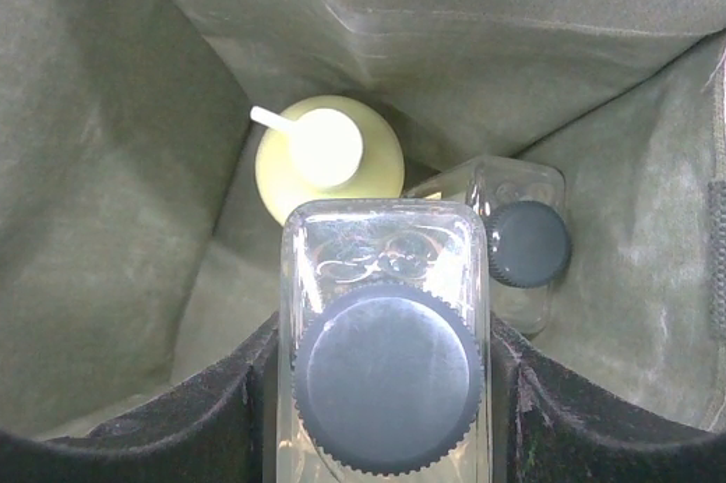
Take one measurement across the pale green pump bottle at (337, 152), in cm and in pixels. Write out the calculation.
True span ≈ 7.3 cm
Edges: (256, 168), (398, 141)
Span in the image = √((398 - 256)² + (168 - 141)²) = 145 px
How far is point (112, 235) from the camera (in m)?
0.28
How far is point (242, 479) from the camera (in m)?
0.10
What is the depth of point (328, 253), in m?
0.12
